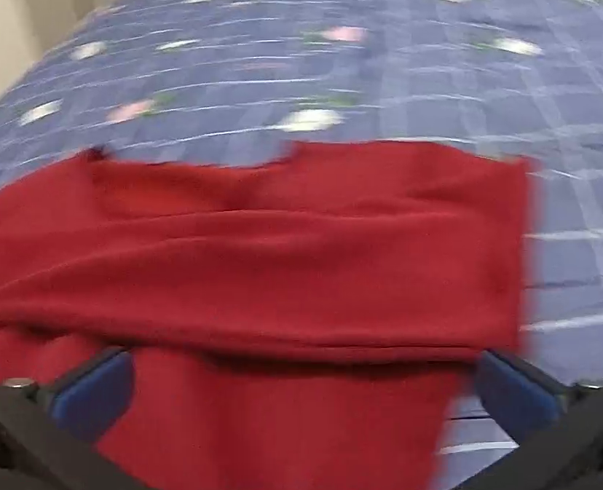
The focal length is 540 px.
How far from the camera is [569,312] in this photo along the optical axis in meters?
0.253

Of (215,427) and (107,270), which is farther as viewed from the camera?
(107,270)

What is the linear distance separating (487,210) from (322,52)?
0.406m

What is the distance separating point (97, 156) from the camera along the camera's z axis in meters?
0.463

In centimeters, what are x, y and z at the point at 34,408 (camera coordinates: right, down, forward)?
(-4.3, 2.7, 7.9)

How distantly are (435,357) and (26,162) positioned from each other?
0.478 meters

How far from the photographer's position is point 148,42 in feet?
2.610

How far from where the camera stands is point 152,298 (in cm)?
29.2

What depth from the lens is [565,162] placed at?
1.157 ft

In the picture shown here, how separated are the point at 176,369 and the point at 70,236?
0.563 ft

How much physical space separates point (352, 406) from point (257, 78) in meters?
0.455

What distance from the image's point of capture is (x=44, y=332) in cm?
29.7

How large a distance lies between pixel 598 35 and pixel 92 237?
56.6 cm

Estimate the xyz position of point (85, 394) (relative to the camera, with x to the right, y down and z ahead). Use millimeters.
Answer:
(-46, 32, 106)

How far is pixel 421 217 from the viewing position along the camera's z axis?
30.9 centimetres

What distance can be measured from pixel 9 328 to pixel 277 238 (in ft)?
0.572

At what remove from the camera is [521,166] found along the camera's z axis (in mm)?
315

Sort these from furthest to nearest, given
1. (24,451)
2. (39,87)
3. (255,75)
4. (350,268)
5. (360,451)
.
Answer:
(39,87) > (255,75) > (350,268) > (360,451) > (24,451)

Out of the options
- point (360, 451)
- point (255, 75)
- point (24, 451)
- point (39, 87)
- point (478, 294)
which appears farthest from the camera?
point (39, 87)

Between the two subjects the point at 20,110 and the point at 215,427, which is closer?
the point at 215,427

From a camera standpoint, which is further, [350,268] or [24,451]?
[350,268]

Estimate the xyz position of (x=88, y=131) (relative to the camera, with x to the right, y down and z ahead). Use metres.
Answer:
(-0.232, -0.122, 0.552)

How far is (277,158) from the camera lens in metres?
0.434
